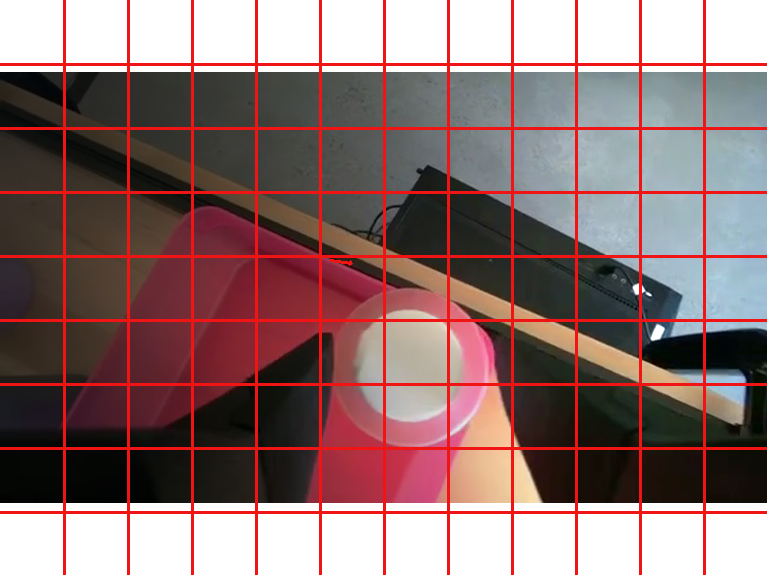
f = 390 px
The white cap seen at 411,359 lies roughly 6 millimeters from the fingertips.
